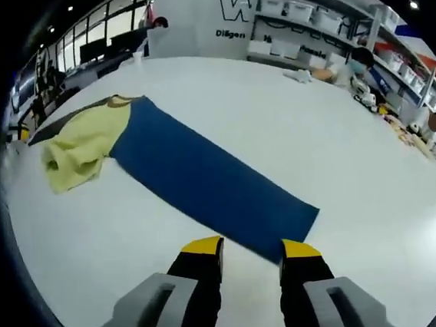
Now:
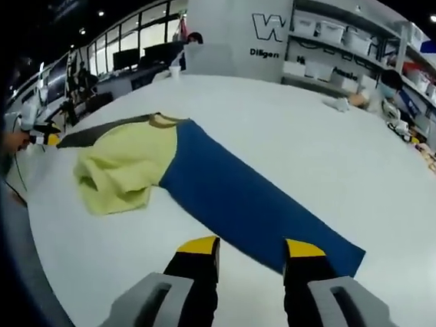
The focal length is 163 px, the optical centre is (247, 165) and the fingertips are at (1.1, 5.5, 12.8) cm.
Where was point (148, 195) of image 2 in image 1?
[100, 166]
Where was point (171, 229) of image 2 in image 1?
[126, 200]
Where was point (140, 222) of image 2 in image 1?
[95, 195]
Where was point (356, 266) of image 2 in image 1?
[310, 228]
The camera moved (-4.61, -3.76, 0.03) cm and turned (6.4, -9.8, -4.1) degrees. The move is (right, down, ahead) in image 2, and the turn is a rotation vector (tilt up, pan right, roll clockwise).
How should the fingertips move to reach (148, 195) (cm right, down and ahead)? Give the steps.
In image 1: (100, 166)
Lens distortion: too large to triangulate
Estimated depth ≈ 20.9 cm
Right of the camera ≈ -14.9 cm
Down from the camera ≈ 4.6 cm
From the fingertips = (right, down, depth) - fingertips = (-14.9, 4.6, 20.9) - (1.1, 5.5, 12.8) = (-16.0, -0.9, 8.1) cm
Would the fingertips close on that exact spot? no
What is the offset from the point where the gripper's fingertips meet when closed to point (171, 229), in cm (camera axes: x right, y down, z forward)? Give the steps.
In image 1: (126, 200)
Lens distortion: too large to triangulate
Estimated depth ≈ 17.8 cm
Right of the camera ≈ -9.6 cm
Down from the camera ≈ 8.1 cm
From the fingertips = (right, down, depth) - fingertips = (-9.6, 8.1, 17.8) - (1.1, 5.5, 12.8) = (-10.7, 2.6, 5.0) cm
Would the fingertips close on that exact spot? no
